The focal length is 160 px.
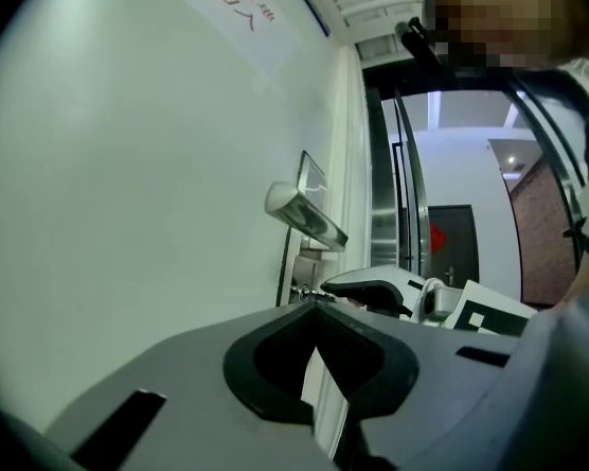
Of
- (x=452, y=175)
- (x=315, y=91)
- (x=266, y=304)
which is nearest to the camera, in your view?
(x=266, y=304)

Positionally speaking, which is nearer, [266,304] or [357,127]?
[266,304]

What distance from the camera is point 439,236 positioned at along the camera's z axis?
2.51m

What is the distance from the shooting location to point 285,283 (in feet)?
0.60

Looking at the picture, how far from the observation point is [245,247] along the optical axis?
146mm

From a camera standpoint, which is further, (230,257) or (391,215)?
(391,215)

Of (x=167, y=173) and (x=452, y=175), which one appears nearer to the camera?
(x=167, y=173)

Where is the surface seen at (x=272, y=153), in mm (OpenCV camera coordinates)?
(-26, -94, 170)

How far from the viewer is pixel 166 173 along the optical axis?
0.09m

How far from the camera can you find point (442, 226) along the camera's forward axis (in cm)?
249.5

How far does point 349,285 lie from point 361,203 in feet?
0.67

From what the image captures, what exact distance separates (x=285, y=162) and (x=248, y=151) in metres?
0.06

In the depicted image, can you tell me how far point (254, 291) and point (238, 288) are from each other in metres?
0.02

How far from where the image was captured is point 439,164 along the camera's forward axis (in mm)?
2330

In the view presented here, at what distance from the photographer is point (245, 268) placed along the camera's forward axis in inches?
5.74

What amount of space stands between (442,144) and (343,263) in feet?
13.52

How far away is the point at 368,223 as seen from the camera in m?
0.32

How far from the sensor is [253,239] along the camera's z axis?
15.4 centimetres

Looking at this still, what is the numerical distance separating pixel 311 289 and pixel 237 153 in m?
0.19

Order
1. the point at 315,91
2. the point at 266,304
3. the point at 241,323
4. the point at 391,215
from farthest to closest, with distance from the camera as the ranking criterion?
the point at 391,215 → the point at 315,91 → the point at 266,304 → the point at 241,323

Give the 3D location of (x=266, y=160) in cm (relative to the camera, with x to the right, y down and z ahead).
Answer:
(-3.2, -8.1, 16.3)

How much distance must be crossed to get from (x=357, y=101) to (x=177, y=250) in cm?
57.2

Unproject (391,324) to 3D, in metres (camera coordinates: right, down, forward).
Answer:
(0.052, 0.049, 0.072)
